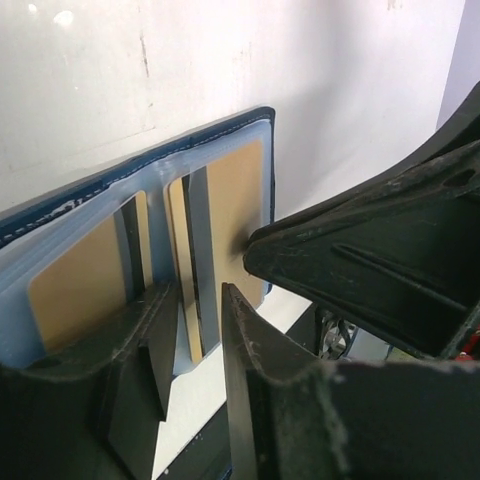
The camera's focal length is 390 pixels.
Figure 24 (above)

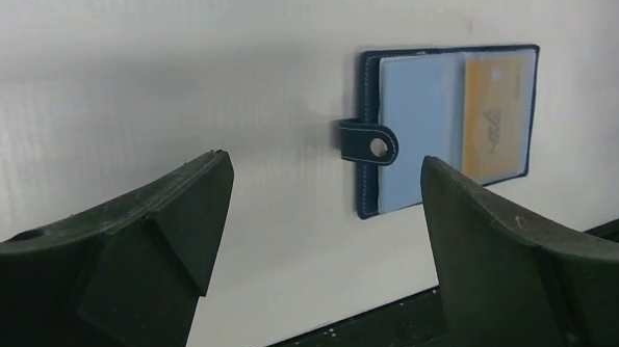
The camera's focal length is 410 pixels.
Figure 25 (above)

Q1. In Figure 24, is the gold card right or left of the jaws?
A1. Left

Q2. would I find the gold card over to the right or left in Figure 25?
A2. Right

